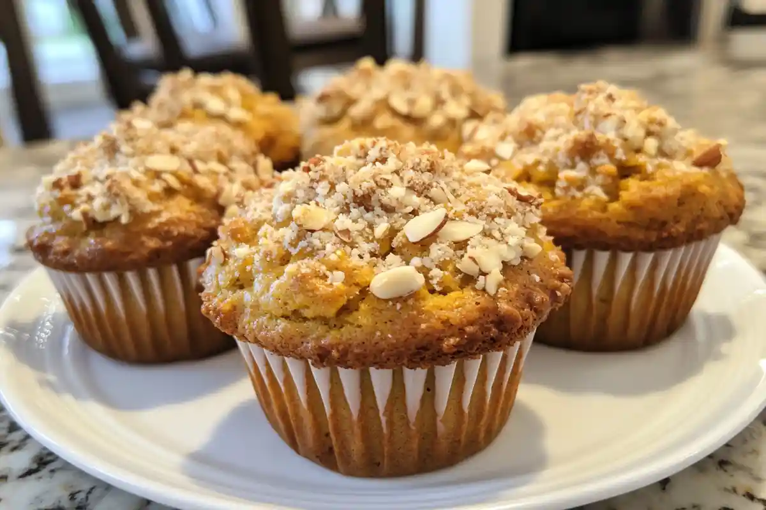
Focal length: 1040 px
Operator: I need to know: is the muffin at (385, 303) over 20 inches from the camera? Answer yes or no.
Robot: no
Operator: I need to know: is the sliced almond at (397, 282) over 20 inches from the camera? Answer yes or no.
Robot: no
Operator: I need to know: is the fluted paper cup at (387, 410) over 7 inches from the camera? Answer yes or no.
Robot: yes
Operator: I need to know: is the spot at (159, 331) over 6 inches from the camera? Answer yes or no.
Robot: yes
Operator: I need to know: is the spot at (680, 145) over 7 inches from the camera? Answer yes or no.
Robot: yes
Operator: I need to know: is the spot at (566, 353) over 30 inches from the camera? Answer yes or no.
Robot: no
